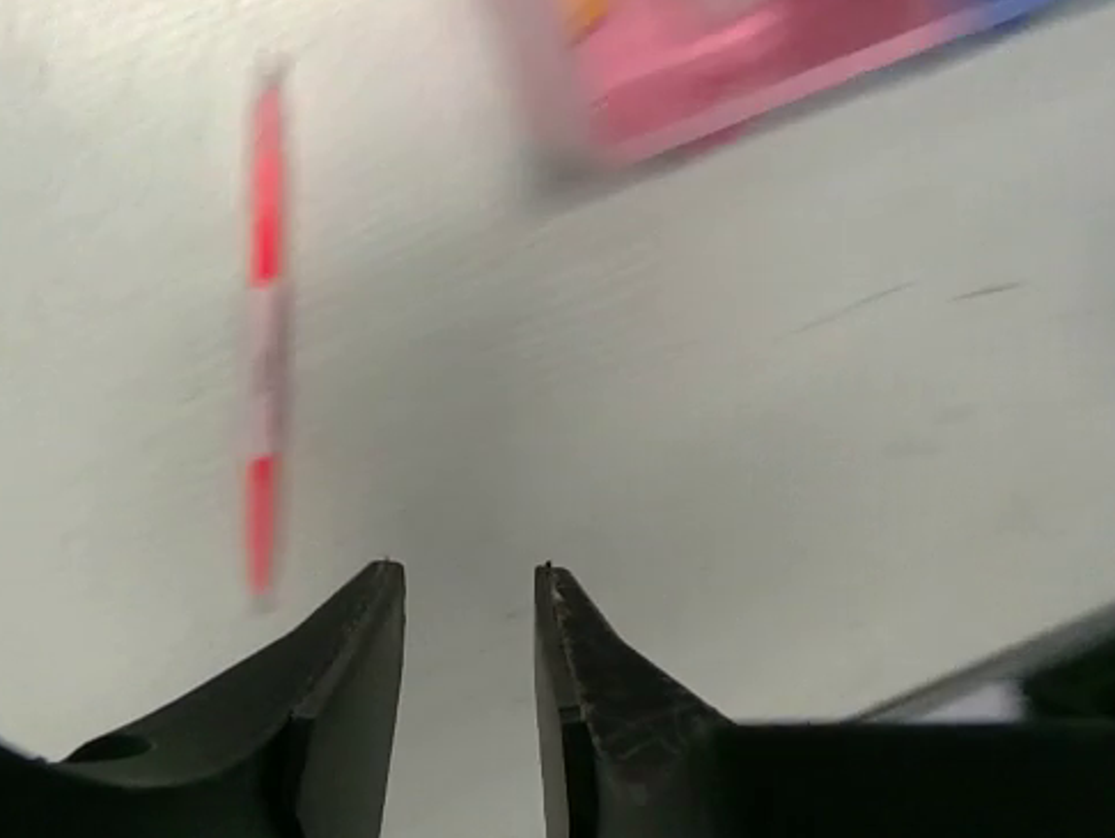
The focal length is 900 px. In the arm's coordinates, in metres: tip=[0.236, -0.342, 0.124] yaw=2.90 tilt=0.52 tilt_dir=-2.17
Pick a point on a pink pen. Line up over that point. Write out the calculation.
Pink pen: pixel (269, 290)
Where the gripper would land: (403, 386)
Offset right in the picture: about -0.035 m
Offset up in the picture: about 0.028 m
Picture right, in the arm's axes = (cos(yaw), sin(yaw)) = (cos(2.90), sin(2.90)) = (-0.971, 0.239)
Picture up, in the arm's axes = (-sin(yaw), cos(yaw)) = (-0.239, -0.971)
Move = offset right * picture right + offset up * picture up = -0.035 * (-0.971, 0.239) + 0.028 * (-0.239, -0.971) = (0.027, -0.036) m
New position = tip + move = (0.236, -0.342) + (0.027, -0.036) = (0.263, -0.378) m
Distance to move = sqrt(0.027^2 + (-0.036)^2) = 0.045 m
Lined up to begin with (within 0.02 m)? 0.045 >= 0.02, so no
